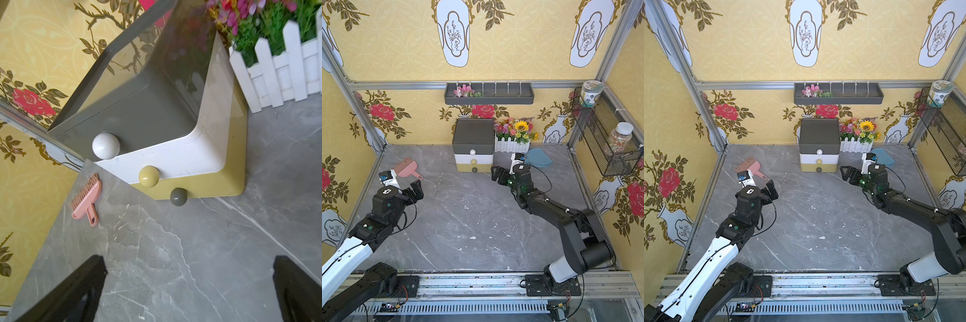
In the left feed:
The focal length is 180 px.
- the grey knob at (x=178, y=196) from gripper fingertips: 0.195 metres
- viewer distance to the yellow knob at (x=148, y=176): 0.246 metres
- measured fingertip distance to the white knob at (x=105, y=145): 0.150 metres
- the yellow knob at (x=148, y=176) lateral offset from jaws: 0.051 metres to the left
